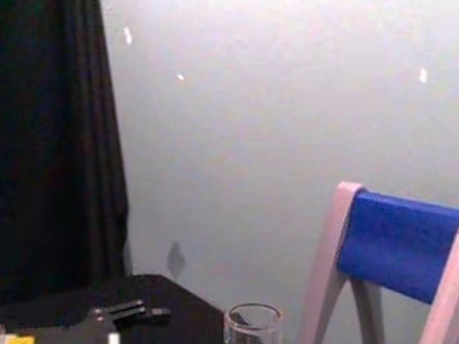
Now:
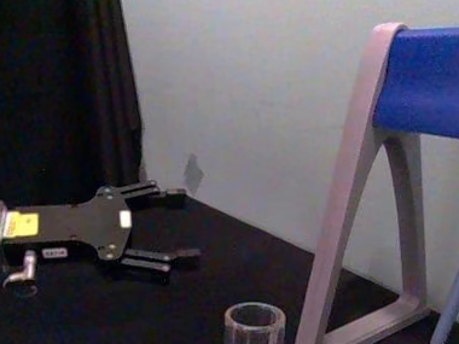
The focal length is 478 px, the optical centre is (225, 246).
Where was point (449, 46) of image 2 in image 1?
[399, 216]
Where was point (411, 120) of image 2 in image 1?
[368, 272]
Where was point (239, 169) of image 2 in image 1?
[220, 264]
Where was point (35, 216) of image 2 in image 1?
[31, 340]
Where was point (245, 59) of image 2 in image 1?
[228, 169]
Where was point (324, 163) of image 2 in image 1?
[298, 271]
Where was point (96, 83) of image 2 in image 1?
[87, 172]
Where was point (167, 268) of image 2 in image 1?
out of view
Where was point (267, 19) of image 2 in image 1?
[248, 139]
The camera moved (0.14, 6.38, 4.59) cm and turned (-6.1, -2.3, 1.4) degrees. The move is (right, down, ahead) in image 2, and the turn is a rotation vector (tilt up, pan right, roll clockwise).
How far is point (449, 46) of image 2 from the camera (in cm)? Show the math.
In image 1: (399, 216)
Lens distortion: small
Corrected for the turn = (399, 216) rotated by (6.1, 2.3, -1.4) degrees = (422, 159)
Disparity in y = 159 - 46 = 113 px
Pixels from centre = 159 - 246 = -87 px
Depth = (focal length * move down - pixels from centre * move ahead) / disparity = (478 * 6.38 - (-87) * 4.59) / 113 = (3049.64 - (-399.33)) / 113 = 3448.97 / 113 = 30.5 cm
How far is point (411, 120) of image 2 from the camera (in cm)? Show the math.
In image 1: (368, 272)
Lens distortion: small
Corrected for the turn = (368, 272) rotated by (6.1, 2.3, -1.4) degrees = (389, 217)
Disparity in y = 217 - 120 = 97 px
Pixels from centre = 217 - 246 = -29 px
Depth = (focal length * move down - pixels from centre * move ahead) / disparity = (478 * 6.38 - (-29) * 4.59) / 97 = (3049.64 - (-133.11)) / 97 = 3182.75 / 97 = 32.8 cm
